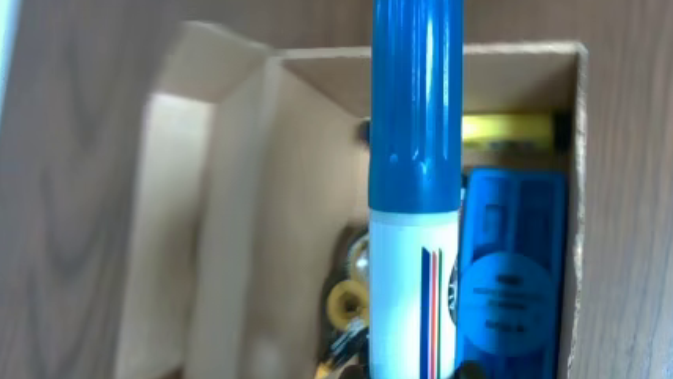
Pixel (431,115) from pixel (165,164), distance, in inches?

Around 12.0 inches.

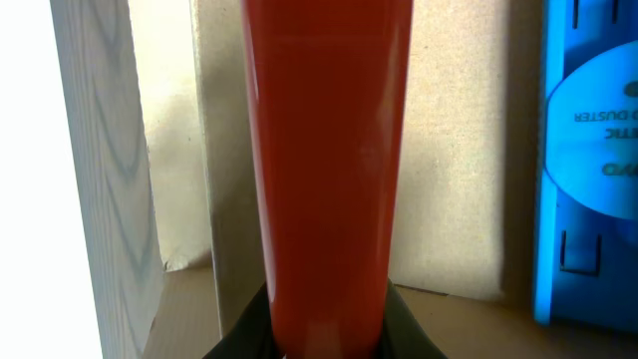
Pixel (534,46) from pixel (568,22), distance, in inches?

Around 0.8 inches.

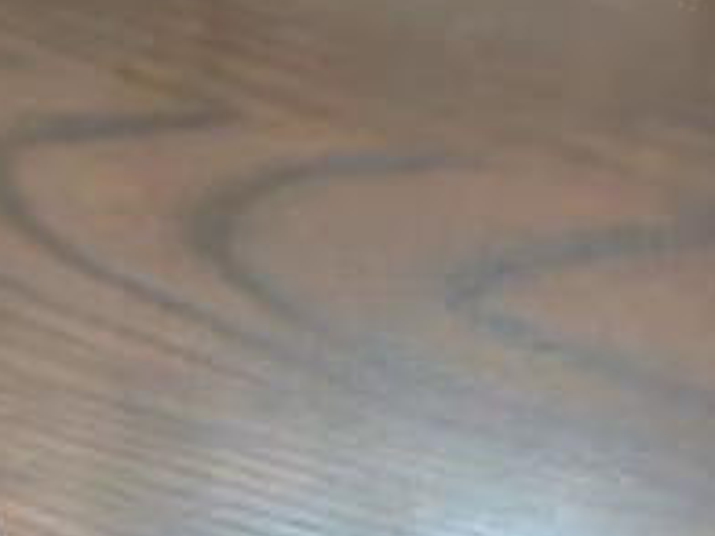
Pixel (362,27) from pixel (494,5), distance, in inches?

Around 2.0 inches.

